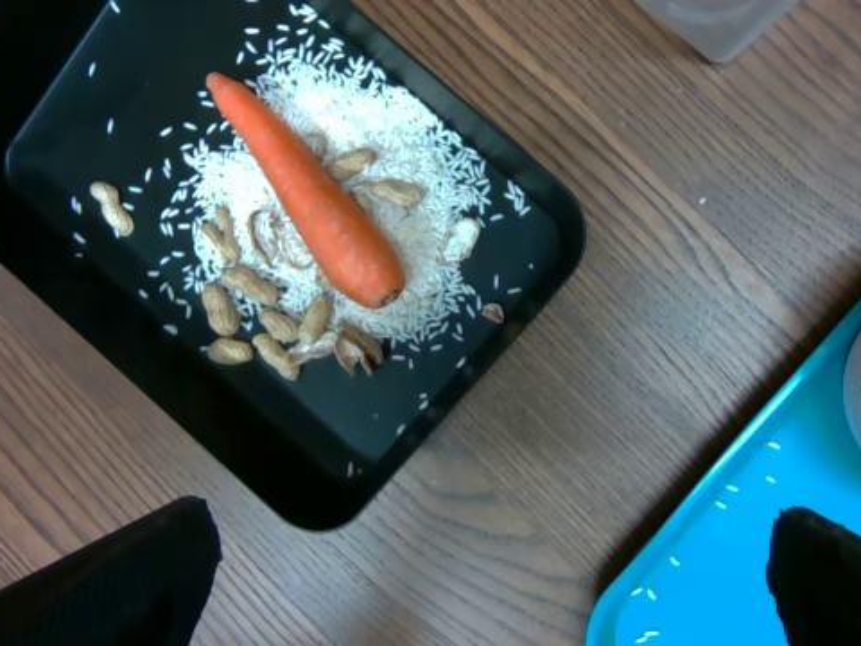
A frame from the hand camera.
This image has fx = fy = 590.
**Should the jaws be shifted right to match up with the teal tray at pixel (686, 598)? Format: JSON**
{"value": true}

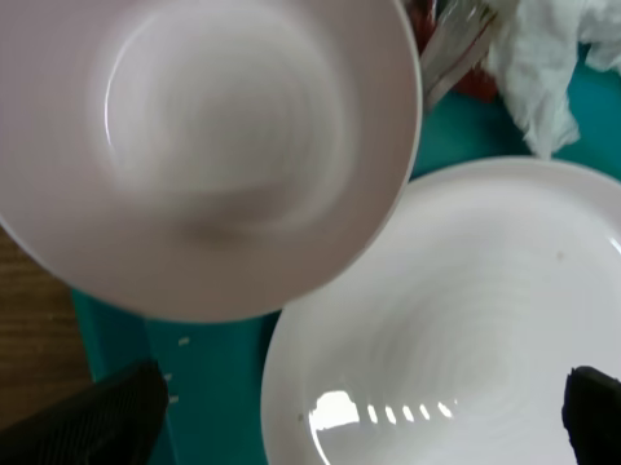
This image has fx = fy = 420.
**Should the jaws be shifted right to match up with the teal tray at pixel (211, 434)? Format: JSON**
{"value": false}

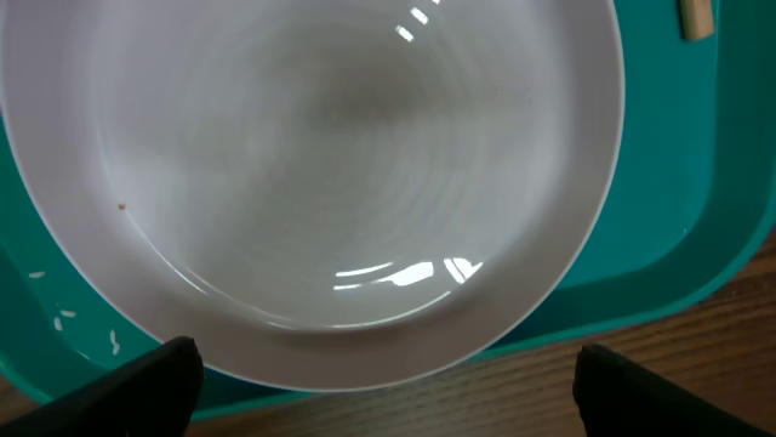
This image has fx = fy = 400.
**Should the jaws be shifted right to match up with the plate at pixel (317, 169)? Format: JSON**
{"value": false}

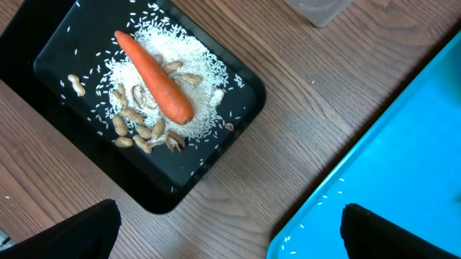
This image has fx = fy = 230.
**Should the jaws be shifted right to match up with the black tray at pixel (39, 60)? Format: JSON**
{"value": false}

